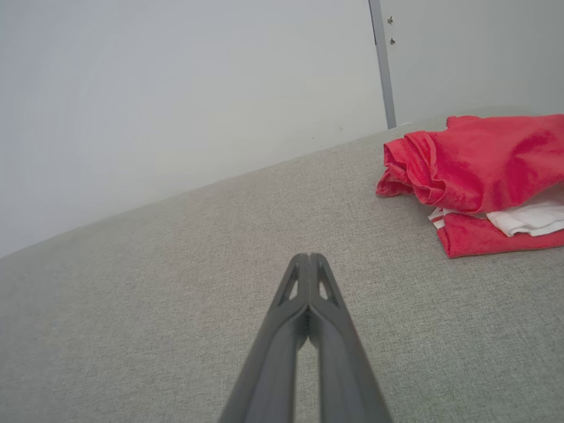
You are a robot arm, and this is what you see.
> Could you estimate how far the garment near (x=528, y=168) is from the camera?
0.196 m.
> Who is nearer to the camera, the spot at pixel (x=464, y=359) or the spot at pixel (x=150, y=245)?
The spot at pixel (x=464, y=359).
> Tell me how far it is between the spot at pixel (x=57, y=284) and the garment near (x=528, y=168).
0.513 m.
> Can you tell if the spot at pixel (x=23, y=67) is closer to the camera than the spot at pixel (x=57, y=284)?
No.
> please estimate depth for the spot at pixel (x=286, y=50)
0.557 m.
